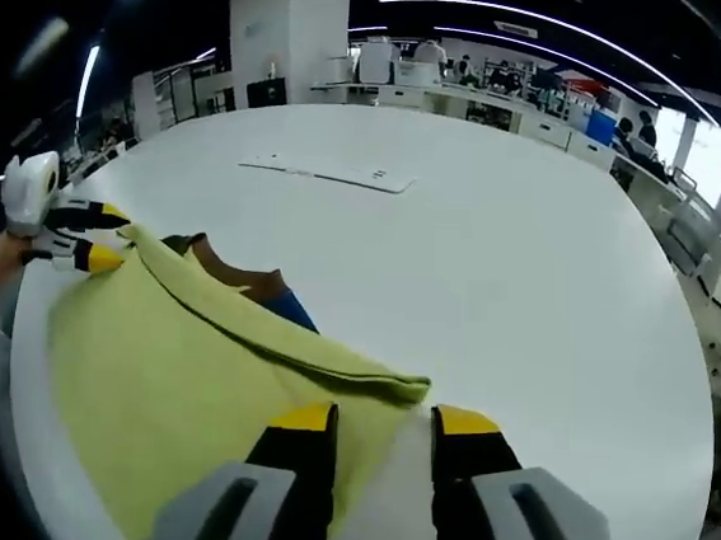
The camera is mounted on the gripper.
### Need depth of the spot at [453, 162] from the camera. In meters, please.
About 0.388 meters

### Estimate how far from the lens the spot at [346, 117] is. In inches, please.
About 25.2 inches

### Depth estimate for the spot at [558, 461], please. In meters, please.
About 0.088 meters

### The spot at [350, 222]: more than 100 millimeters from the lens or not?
Yep

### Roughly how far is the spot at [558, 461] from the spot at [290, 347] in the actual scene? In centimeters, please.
About 16.9 centimeters

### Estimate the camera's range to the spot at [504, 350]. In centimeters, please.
About 14.8 centimeters

